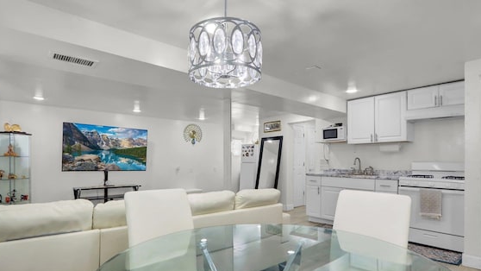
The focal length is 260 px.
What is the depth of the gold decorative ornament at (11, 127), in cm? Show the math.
Opposite edges: (3, 126), (21, 128)
True size ≈ 33.1 cm
Size in the image = √((21 - 3)² + (128 - 126)²) = 18 px
Depth = focal length × true size / size in the image = 260 × 33.1 / 18 = 478.1 cm
